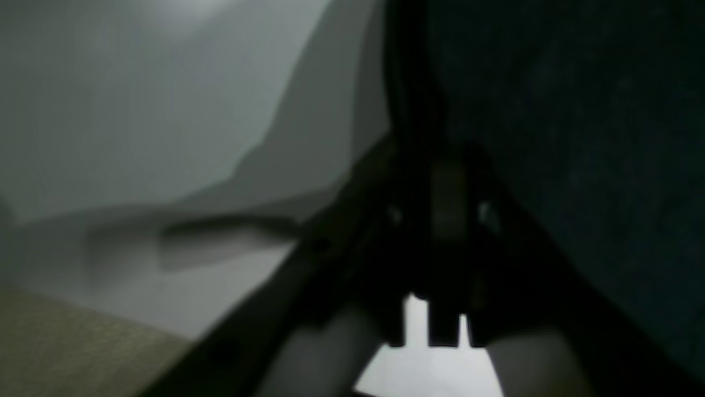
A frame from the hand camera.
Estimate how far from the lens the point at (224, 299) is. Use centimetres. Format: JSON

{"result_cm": 13.0}

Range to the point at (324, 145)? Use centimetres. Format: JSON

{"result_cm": 12.6}

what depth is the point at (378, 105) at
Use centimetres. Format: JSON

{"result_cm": 12.2}

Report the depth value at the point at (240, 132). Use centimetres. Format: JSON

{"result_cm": 12.0}

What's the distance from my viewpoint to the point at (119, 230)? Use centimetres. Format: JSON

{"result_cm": 12.2}

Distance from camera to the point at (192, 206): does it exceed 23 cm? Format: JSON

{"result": false}

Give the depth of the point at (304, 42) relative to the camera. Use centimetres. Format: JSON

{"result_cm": 11.7}

